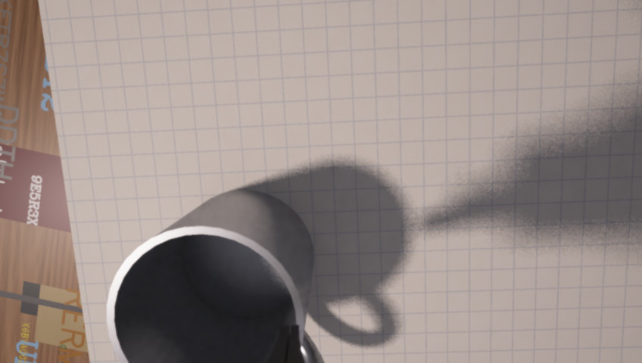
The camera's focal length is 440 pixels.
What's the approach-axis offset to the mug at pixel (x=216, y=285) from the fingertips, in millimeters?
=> 92 millimeters along the approach axis.
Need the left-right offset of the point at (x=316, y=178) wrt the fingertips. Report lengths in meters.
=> Something like 0.010 meters to the right.
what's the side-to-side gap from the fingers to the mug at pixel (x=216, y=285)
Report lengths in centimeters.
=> Probably 4.7 centimeters to the left.
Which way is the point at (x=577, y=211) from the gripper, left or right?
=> Right, judging by the image.
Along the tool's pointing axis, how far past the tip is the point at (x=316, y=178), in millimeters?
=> 92 millimeters.
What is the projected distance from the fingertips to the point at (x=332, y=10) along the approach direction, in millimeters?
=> 91 millimeters forward.
